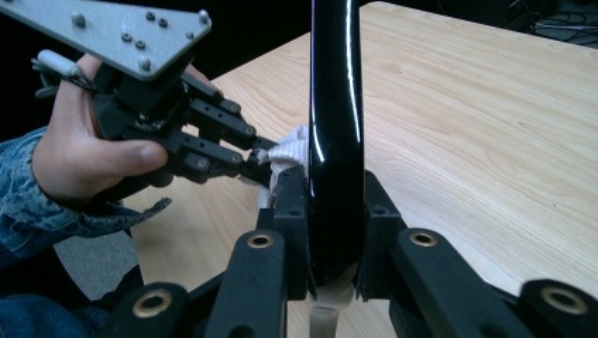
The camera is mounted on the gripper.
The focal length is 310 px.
What's the camera depth reading for the point at x=50, y=238?
=> 25.4 centimeters.
What's the camera depth reading for the point at x=133, y=92?
=> 17.0 centimeters.
What's the camera depth reading for the point at x=140, y=68?
=> 14.5 centimeters.
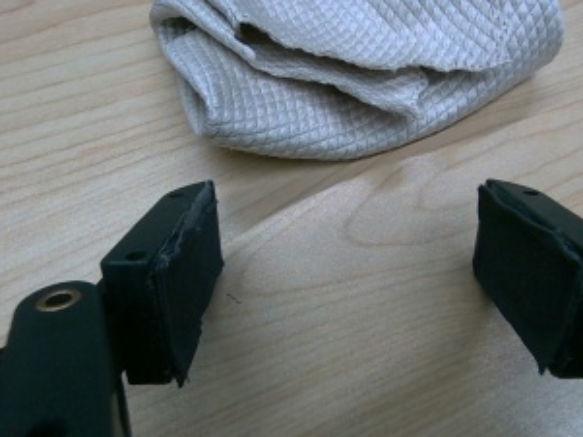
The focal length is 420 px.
What's the camera depth reading for the point at x=378, y=339?
=> 9.5 centimeters.
What's the camera depth reading for the point at x=272, y=93?
=> 11.0 centimeters.
What's the camera depth reading for the point at x=70, y=304?
=> 6.6 centimeters.
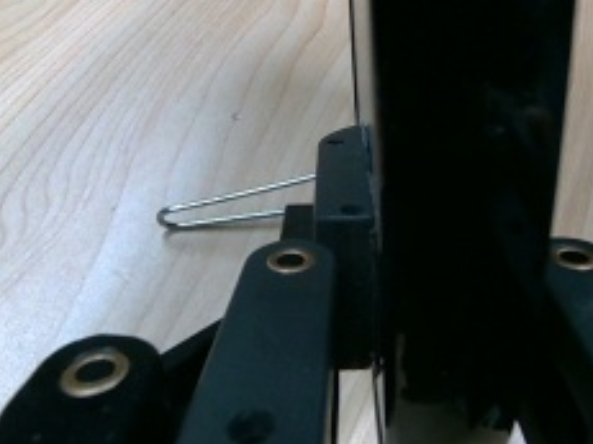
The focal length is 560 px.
What's the camera depth reading for the point at x=103, y=68?
=> 24.6 centimeters.
What's the camera depth reading for the point at x=306, y=168?
=> 22.7 centimeters.
What's the camera depth reading for the point at x=139, y=242?
=> 20.6 centimeters.
